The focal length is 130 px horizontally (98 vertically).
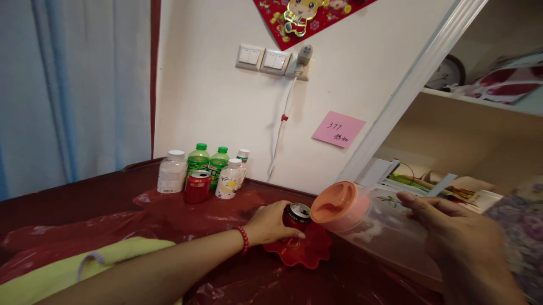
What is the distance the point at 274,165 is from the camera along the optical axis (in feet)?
1.865

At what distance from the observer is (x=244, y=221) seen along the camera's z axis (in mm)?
365

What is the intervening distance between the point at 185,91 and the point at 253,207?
613 millimetres

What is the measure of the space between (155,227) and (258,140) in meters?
0.431

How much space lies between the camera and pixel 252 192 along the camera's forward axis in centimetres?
51.8

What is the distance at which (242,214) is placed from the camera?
389mm

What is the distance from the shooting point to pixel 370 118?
47.2 centimetres

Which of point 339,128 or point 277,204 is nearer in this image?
point 277,204

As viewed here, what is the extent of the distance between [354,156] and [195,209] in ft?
1.938

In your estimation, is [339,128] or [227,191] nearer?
[227,191]

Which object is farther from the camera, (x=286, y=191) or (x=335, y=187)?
(x=286, y=191)

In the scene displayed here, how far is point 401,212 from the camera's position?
0.757ft

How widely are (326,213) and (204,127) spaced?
0.562 meters

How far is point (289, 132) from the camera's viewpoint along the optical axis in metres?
0.520

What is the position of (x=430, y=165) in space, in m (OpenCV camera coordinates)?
(1.376, 0.151, 1.129)

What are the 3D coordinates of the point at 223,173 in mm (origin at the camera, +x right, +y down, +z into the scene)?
(-135, 87, 417)

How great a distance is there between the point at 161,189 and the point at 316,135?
572 mm

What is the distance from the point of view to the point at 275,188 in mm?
582

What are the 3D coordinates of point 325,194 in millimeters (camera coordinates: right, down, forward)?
(129, 122, 292)

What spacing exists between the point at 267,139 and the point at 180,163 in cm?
31.2

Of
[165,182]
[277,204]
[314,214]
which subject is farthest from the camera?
[165,182]

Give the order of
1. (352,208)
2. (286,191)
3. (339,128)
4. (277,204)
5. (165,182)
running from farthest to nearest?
(286,191) → (339,128) → (165,182) → (277,204) → (352,208)

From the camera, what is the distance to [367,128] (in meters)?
0.482
